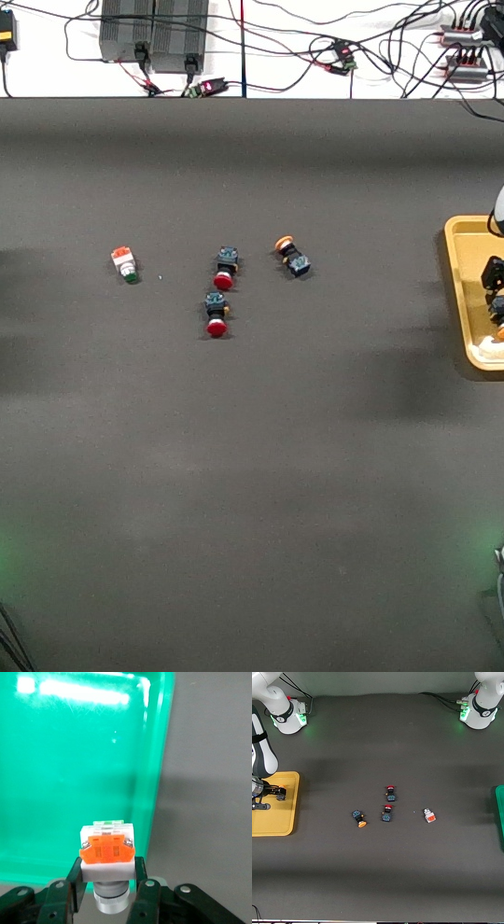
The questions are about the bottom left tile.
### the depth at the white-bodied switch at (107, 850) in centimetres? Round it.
Approx. 13 centimeters.

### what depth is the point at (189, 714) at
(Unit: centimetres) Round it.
Approx. 26 centimeters.

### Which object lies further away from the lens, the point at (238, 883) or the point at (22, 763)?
The point at (238, 883).

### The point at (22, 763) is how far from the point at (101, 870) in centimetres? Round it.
Approx. 21 centimeters.

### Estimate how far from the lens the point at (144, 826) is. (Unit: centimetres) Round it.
Approx. 28 centimeters.

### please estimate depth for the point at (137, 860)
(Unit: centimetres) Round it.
Approx. 15 centimeters.

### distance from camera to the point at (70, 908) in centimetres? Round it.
Approx. 10 centimeters.

